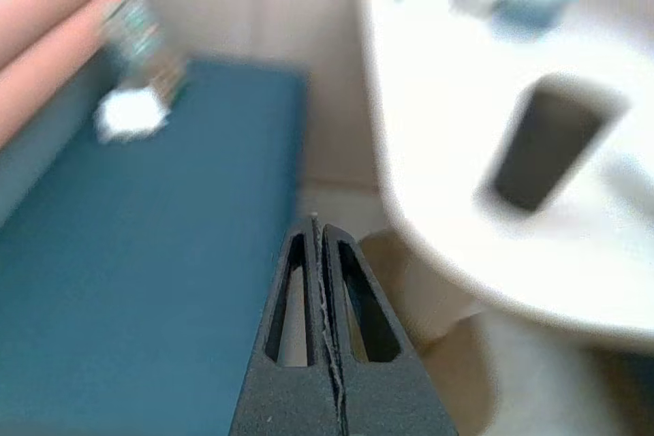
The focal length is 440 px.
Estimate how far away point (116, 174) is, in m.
0.95
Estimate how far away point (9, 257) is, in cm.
75.9
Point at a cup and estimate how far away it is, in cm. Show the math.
Location: (547, 149)
Endpoints: (519, 208), (574, 99)
Span in the image = √((574 - 519)² + (208 - 99)²) = 122 px
Physical span ≈ 11.6 cm
Distance from the camera = focal length × physical span / span in the image = 440 × 11.6 / 122 = 41.8 cm
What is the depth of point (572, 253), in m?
0.43
